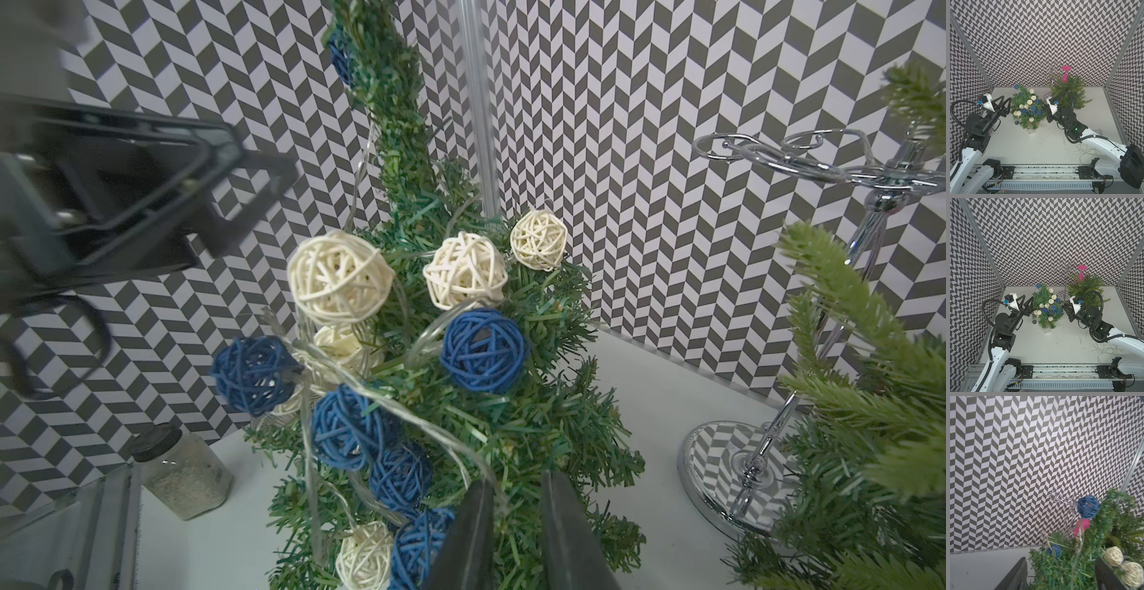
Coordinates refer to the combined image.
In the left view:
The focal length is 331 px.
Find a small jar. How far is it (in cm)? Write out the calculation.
Position in the image: (181, 470)
Opposite edges: (148, 430), (213, 509)
Size in pixels = √((213 - 148)² + (509 - 430)²) = 102 px
True size ≈ 12.1 cm
Distance = focal length · true size / size in pixels = 331 · 12.1 / 102 = 39.3 cm
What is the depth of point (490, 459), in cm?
12.9
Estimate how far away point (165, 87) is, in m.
0.432
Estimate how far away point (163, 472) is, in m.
0.392
